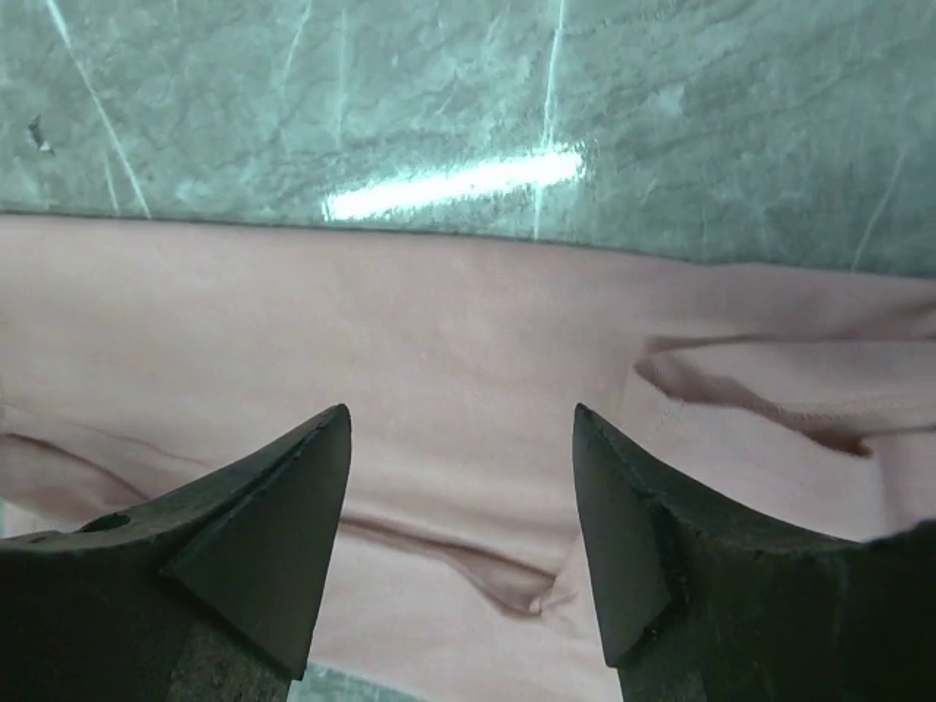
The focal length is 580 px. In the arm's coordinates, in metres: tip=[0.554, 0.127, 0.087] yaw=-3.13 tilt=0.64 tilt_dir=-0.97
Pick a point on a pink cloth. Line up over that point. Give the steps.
Pink cloth: at (167, 347)
Spot straight below the gripper: (537, 341)
Gap right in the image ≈ -0.189 m
Gap up in the image ≈ -0.027 m
Image right, in the arm's axes = (cos(yaw), sin(yaw)) = (cos(-3.13), sin(-3.13)) = (-1.000, -0.012)
Image up, in the arm's axes = (-sin(yaw), cos(yaw)) = (0.012, -1.000)
Move = gap right × image right + gap up × image up = -0.189 × (-1.000, -0.012) + (-0.027) × (0.012, -1.000) = (0.189, 0.029) m
Target = tip + move = (0.554, 0.127) + (0.189, 0.029) = (0.743, 0.156) m
Distance to move = √(0.189² + 0.029²) = 0.191 m
Lined up before the move (within 0.02 m)? 0.191 ≥ 0.02, so no
